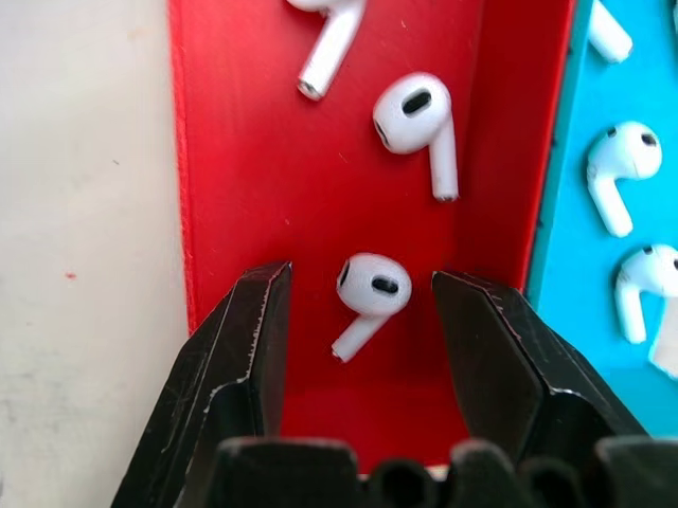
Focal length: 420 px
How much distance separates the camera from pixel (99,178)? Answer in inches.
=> 3.8 in.
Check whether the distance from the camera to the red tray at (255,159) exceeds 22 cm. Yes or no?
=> No.
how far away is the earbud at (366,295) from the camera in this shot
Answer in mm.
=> 101 mm.
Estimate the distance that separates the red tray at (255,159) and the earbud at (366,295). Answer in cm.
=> 4.2 cm.
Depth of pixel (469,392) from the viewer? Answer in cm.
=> 8.4 cm.
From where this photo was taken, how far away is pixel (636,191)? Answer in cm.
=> 12.0 cm.
